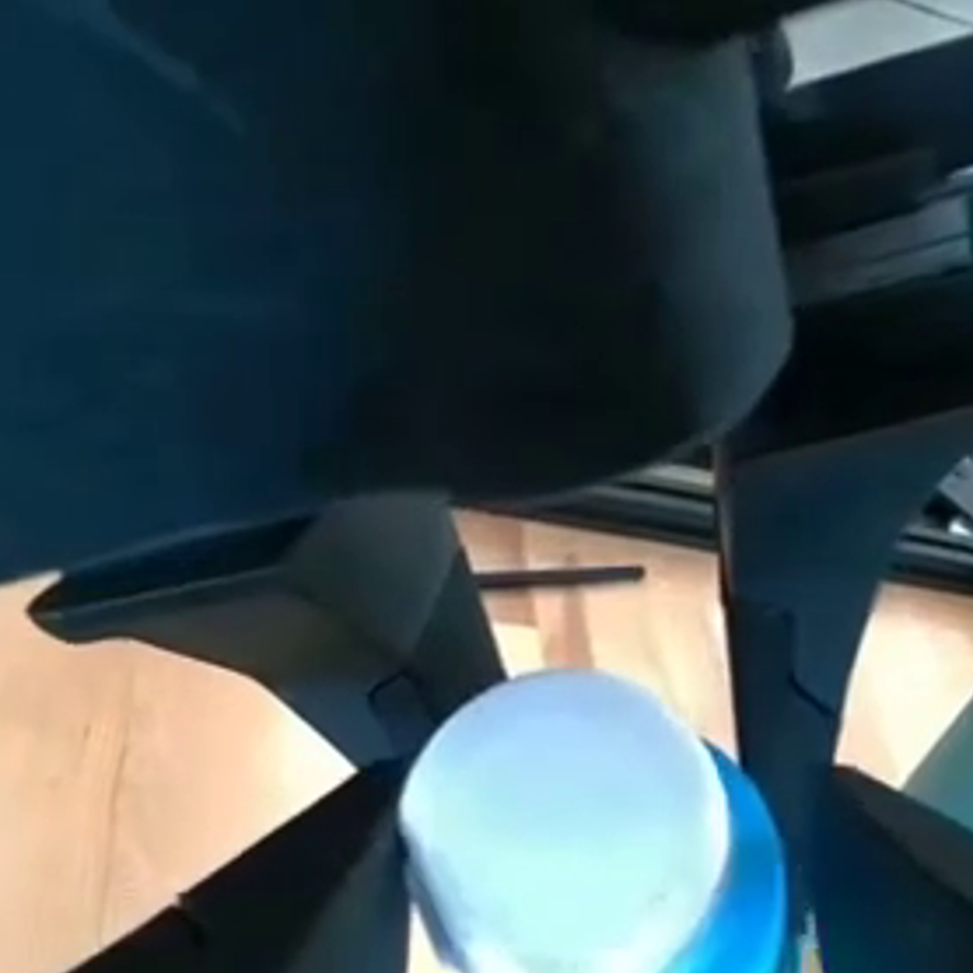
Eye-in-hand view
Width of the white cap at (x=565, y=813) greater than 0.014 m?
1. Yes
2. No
1
